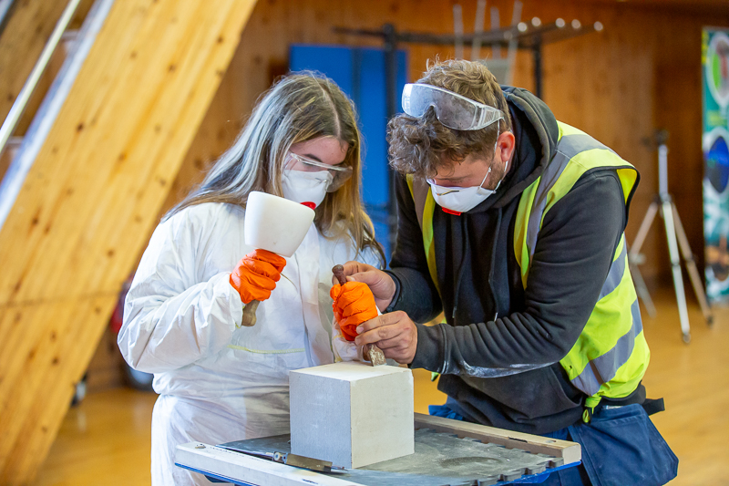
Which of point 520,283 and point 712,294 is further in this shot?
point 712,294

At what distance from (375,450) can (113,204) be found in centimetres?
200

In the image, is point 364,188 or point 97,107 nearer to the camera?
point 97,107

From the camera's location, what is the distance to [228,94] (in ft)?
15.8

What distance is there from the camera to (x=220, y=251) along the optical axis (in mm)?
1552

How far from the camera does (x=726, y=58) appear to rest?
662 centimetres

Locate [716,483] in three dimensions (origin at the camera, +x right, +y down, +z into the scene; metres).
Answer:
(1.50, 1.02, 2.99)

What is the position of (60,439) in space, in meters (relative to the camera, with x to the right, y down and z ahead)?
(-1.53, 0.99, 3.55)

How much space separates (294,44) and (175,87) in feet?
7.53

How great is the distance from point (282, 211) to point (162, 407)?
0.58 metres

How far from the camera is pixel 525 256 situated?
142 centimetres

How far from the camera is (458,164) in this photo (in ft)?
4.49

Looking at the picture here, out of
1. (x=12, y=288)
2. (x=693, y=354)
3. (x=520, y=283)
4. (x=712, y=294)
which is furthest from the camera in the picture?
(x=712, y=294)

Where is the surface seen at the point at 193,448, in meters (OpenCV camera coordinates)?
(-0.30, 0.36, 1.25)

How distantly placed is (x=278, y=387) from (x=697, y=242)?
7.59m

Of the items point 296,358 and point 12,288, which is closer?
point 296,358

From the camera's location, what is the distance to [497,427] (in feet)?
4.98

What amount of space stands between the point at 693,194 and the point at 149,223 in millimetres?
6887

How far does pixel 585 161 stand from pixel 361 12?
14.6 ft

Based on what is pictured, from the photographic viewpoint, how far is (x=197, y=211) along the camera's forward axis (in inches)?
61.4

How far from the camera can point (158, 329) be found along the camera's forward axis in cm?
140

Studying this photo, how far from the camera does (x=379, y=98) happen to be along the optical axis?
17.1 ft

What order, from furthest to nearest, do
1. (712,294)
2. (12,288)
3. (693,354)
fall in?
(712,294), (693,354), (12,288)
